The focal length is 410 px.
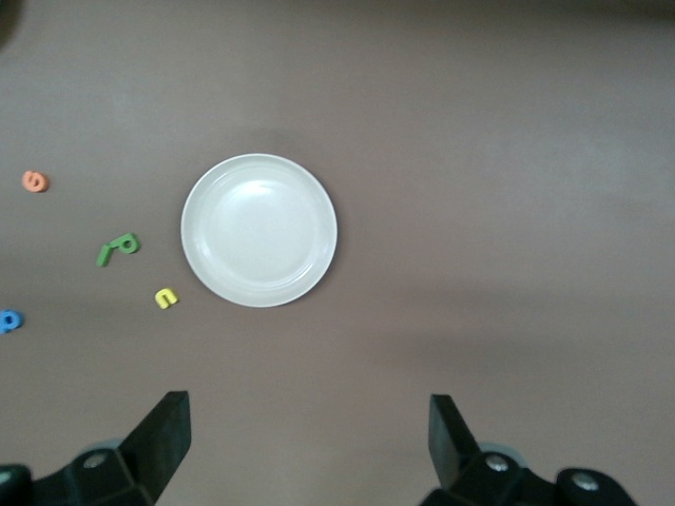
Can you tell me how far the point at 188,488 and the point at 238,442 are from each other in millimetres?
108

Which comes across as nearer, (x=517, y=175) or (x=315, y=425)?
(x=517, y=175)

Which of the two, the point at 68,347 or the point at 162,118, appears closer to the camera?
the point at 162,118

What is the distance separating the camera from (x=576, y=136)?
1.792ft

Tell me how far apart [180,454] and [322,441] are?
0.506 metres

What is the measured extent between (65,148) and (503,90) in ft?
1.890

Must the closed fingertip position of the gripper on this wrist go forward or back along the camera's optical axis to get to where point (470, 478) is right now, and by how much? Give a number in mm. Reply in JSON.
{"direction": "back", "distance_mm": 64}

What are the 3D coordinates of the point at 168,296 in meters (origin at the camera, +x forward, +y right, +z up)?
(0.554, -0.234, -0.057)

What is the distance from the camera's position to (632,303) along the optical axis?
584mm

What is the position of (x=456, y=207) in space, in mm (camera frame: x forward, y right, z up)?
(555, 158, 65)

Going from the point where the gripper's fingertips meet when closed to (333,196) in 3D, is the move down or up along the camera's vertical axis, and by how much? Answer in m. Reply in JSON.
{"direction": "up", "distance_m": 0.137}

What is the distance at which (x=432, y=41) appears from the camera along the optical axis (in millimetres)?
521

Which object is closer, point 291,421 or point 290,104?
point 290,104

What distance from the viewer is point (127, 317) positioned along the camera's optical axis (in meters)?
0.561

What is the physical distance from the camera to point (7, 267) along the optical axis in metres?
0.544

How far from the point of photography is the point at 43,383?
0.571 metres

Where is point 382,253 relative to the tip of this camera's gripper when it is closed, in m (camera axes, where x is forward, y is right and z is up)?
(0.397, 0.069, 0.061)

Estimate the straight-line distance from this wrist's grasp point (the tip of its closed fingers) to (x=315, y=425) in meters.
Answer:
0.472

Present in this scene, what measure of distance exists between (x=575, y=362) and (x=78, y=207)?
0.728 m

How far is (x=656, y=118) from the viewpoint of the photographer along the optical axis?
546mm

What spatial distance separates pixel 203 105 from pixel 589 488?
0.547 metres

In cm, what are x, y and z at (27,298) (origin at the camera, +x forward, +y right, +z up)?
(55.2, -42.6, -6.0)

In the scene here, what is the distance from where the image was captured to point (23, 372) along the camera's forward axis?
567mm

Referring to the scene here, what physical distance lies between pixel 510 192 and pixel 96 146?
21.76 inches

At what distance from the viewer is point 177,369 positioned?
575 millimetres
